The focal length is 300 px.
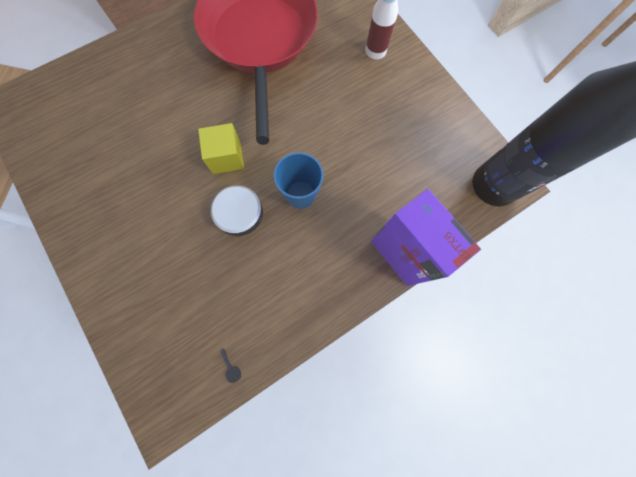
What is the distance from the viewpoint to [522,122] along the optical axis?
1.37 metres

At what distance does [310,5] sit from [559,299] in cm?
133.2

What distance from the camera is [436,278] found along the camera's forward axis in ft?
1.31

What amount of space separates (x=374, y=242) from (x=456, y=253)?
0.17 metres

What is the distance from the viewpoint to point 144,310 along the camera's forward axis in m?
0.51

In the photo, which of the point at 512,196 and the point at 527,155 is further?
the point at 512,196

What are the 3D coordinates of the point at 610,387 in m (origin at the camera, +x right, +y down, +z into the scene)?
(1.084, 0.553, 1.131)

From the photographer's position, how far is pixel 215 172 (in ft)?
1.85

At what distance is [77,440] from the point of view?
1063mm

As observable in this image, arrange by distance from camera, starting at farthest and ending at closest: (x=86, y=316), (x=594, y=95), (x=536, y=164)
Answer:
(x=86, y=316), (x=536, y=164), (x=594, y=95)

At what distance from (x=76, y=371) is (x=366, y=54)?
139.4 centimetres

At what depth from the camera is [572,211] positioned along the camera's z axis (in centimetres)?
128.1

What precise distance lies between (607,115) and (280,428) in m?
1.19

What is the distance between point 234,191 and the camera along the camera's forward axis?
522mm

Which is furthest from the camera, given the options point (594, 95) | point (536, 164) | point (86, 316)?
point (86, 316)

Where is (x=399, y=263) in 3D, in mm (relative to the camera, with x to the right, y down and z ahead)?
(130, 40, 486)

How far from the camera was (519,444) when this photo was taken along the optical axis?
1.08 meters

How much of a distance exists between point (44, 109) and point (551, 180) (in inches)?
35.37

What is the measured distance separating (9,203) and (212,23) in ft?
4.11

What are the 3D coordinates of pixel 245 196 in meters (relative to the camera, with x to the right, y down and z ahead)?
(-0.124, -0.071, 0.520)

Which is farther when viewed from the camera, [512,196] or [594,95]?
[512,196]

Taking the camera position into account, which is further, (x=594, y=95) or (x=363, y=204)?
(x=363, y=204)

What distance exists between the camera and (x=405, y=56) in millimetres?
631
